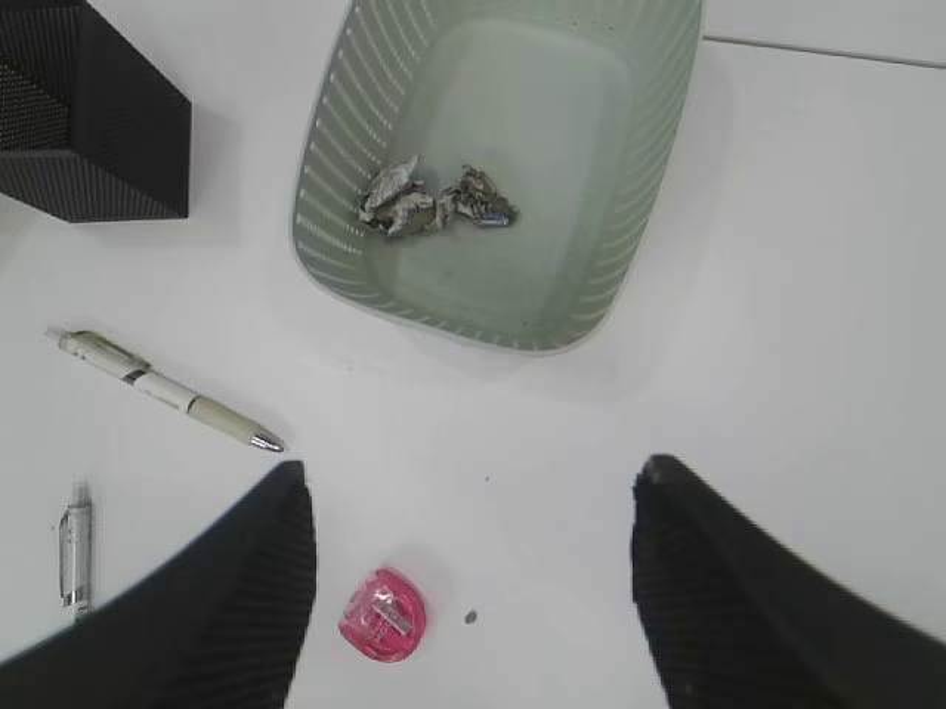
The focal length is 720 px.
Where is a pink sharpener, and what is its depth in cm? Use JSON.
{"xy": [385, 619], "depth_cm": 36.6}
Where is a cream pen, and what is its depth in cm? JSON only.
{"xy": [164, 392], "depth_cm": 39.5}
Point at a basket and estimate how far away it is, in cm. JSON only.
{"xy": [333, 192], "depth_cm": 36.0}
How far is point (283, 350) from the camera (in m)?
0.404
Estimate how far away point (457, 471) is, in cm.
39.0
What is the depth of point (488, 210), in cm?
39.4
